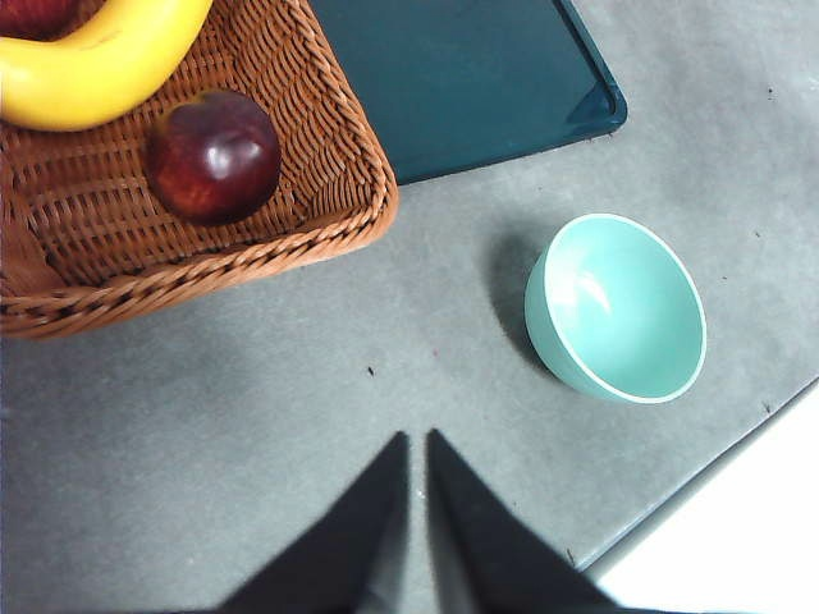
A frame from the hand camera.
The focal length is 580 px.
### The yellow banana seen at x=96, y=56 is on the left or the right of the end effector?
Left

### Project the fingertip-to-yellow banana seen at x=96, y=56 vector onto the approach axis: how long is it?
18.9cm

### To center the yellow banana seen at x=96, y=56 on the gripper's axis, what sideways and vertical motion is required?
Left: 15.0cm, then up: 8.5cm

